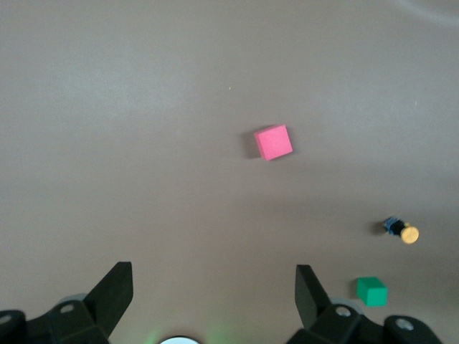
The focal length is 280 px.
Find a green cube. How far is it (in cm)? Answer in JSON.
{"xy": [371, 290], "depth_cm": 67.0}
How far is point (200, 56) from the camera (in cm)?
59.8
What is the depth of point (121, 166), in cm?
63.2
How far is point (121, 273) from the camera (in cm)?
13.8
